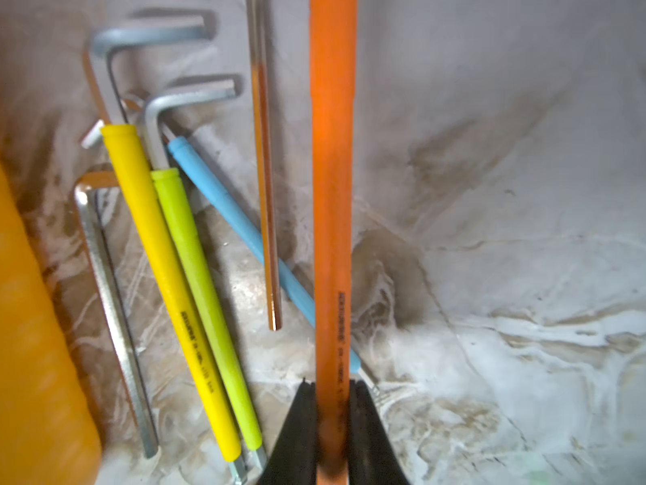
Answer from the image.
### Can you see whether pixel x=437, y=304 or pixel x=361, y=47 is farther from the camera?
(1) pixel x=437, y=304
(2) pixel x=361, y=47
(1) pixel x=437, y=304

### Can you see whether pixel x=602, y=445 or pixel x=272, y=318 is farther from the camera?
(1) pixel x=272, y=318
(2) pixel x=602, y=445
(2) pixel x=602, y=445

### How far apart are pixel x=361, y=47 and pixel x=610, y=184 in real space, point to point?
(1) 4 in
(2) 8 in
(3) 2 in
(1) 4 in

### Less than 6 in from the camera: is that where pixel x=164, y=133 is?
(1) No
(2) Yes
(2) Yes

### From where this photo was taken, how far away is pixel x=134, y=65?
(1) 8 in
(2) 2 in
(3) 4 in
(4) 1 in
(3) 4 in

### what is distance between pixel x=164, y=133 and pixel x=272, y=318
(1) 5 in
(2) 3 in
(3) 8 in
(2) 3 in

